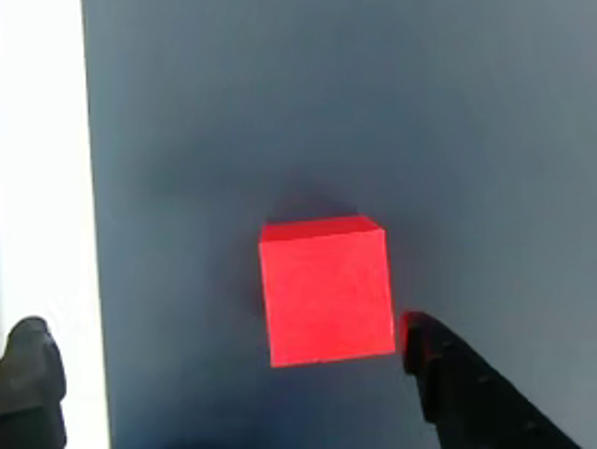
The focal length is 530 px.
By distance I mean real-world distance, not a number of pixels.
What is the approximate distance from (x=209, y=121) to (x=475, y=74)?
10.8 centimetres

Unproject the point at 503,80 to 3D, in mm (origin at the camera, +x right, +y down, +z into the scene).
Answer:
(82, -58, 205)

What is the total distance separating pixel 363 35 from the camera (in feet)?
0.663

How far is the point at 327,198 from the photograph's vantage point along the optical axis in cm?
21.3

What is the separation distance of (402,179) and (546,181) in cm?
5.8

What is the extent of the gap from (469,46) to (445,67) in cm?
1.3

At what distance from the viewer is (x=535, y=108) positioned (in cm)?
20.7

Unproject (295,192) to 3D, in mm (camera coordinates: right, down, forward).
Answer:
(-1, -13, 212)

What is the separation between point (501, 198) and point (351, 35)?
0.090 meters

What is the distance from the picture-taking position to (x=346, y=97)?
20.6 cm

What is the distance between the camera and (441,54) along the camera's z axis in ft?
0.668

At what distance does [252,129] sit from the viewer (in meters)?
0.208

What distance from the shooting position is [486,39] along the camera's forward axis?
0.664ft

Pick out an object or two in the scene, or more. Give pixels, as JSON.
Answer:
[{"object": "white strip", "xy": [33, 33]}, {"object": "cube", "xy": [327, 291]}]

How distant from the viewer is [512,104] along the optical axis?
0.207 m
